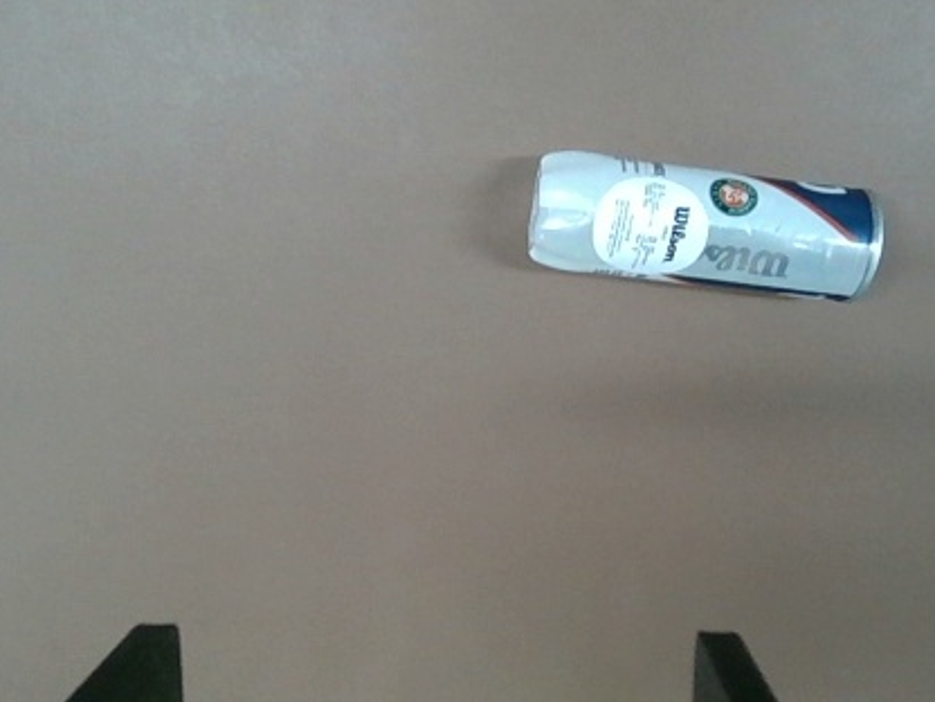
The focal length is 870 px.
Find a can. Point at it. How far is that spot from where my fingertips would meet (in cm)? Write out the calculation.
Where the fingertips would meet: pixel (440, 681), depth ≈ 16.4 cm
Can: pixel (610, 217), depth ≈ 52.5 cm
Forward = object depth − fingertip depth = 52.5 − 16.4 = 36.1 cm
Right of the fingertips ≈ 8.0 cm
Down from the fingertips ≈ -14.3 cm
Straight-line distance = √(forward² + right² + down²) = √(36.1² + 8.0² + (-14.3)²) = 39.6 cm
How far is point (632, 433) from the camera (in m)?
0.636
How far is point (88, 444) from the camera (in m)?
0.637
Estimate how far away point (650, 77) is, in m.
0.576
